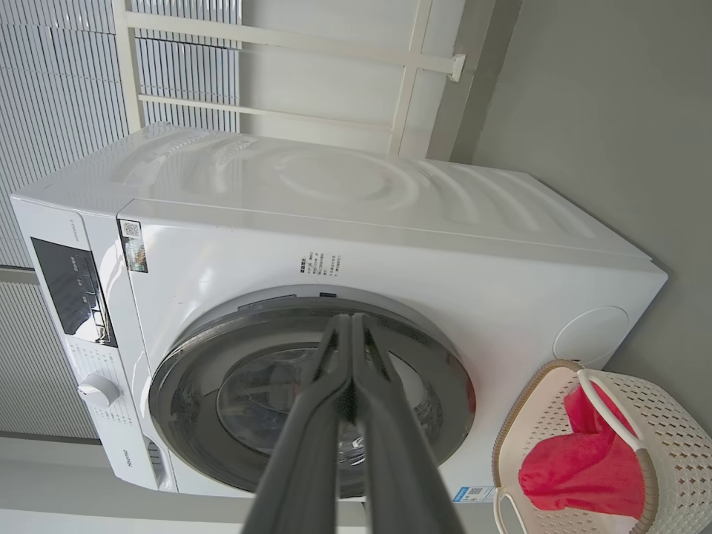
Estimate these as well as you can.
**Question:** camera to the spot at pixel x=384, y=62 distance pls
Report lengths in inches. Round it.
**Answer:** 48 inches.

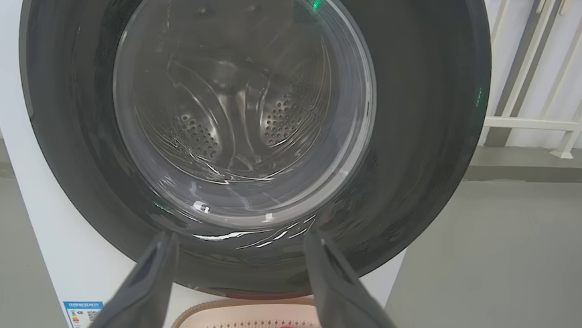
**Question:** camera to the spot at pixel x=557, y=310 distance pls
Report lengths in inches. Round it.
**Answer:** 33 inches.

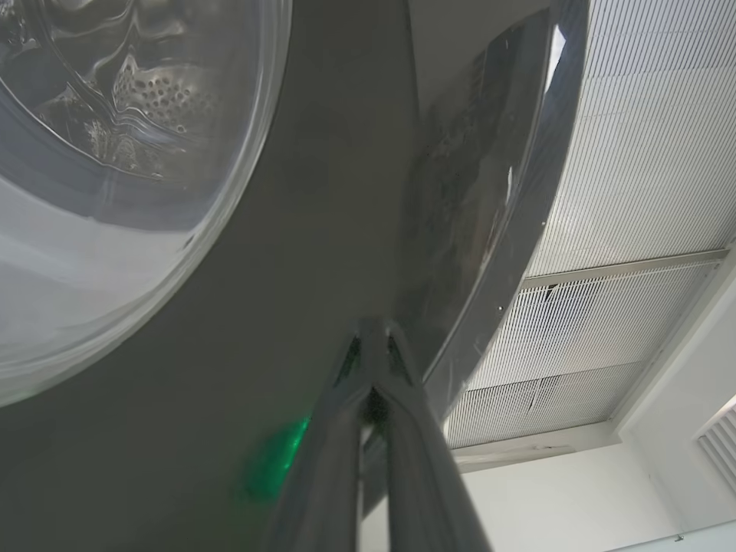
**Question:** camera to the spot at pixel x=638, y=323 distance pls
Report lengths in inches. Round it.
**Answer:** 86 inches.

